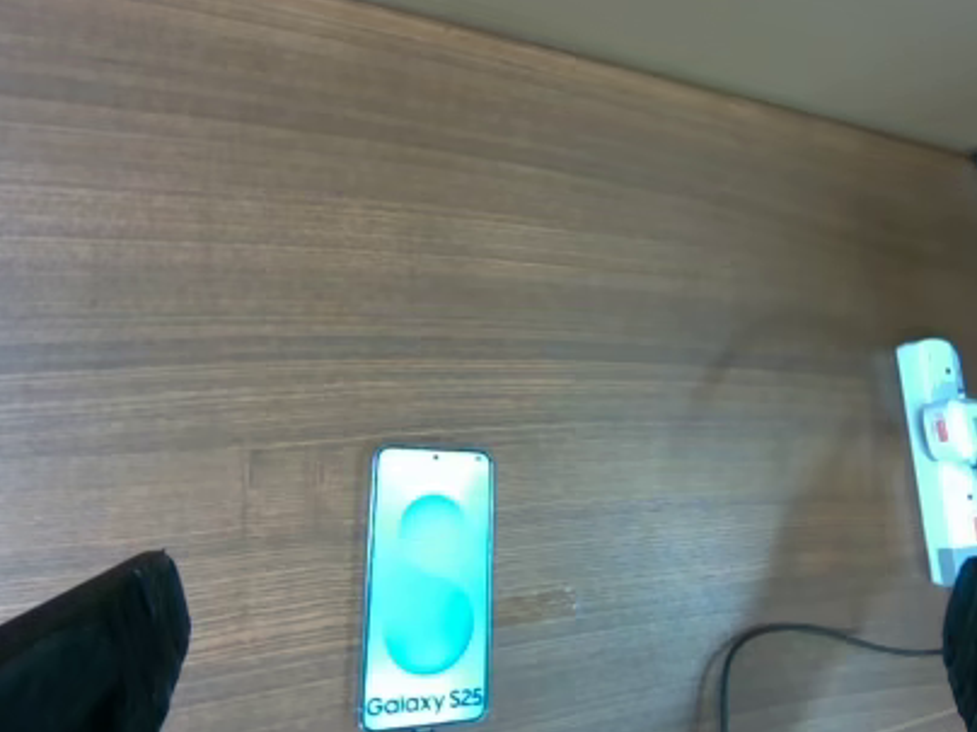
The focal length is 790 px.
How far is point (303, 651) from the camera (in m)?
0.40
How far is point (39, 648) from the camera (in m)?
0.07
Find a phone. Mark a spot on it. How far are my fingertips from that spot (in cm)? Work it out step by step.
Where the fingertips would meet: pixel (569, 595), depth ≈ 9.5 cm
Phone: pixel (434, 484), depth ≈ 44.4 cm
Forward = object depth - fingertip depth = 44.4 - 9.5 = 34.9 cm
Right of the fingertips ≈ -8.0 cm
Down from the fingertips ≈ 6.0 cm
Distance = √(forward² + right² + down²) = √(34.9² + (-8.0)² + 6.0²) = 36.3 cm
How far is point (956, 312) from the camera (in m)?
0.75
